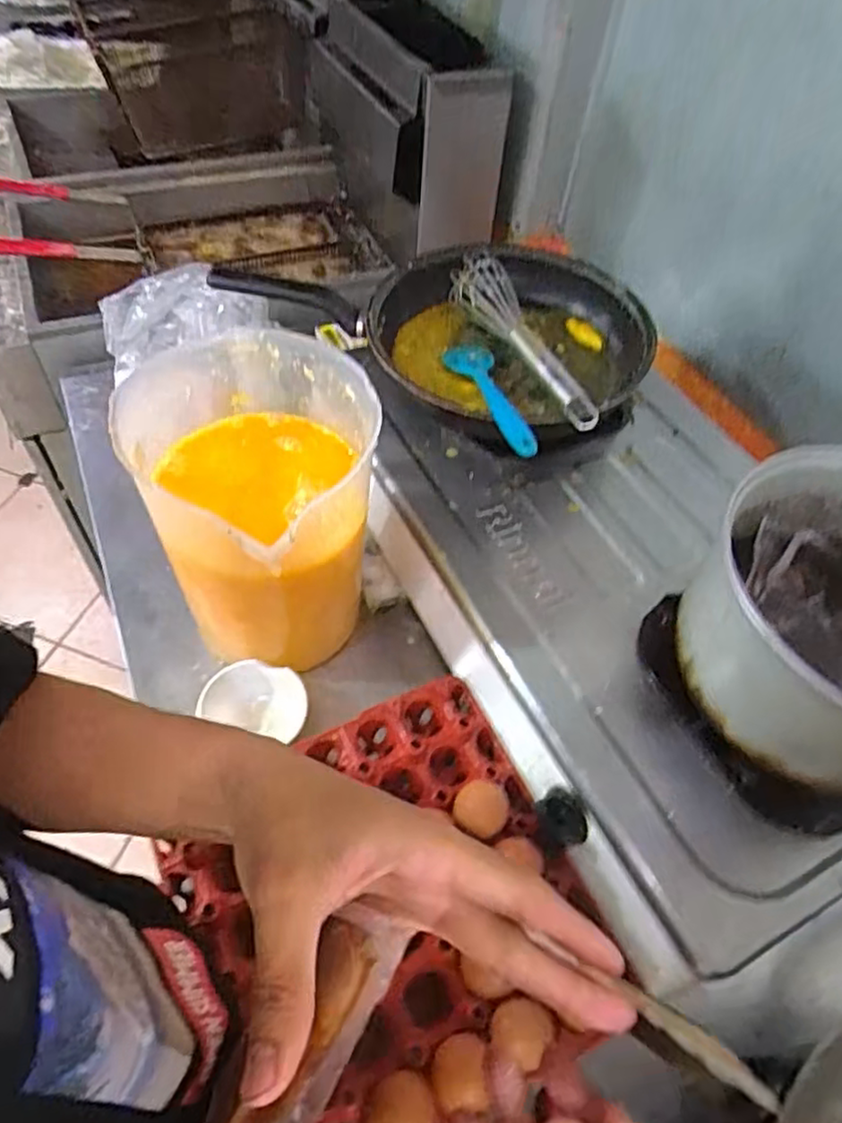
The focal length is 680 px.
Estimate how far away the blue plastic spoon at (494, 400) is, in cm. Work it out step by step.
Opposite edges: (451, 347), (537, 453)
Physical span across the line of sight ≈ 13.0 cm
Span in the image = √((537 - 451)² + (453 - 347)²) = 136 px
Depth = focal length · physical span / span in the image = 680 · 13.0 / 136 = 65.0 cm
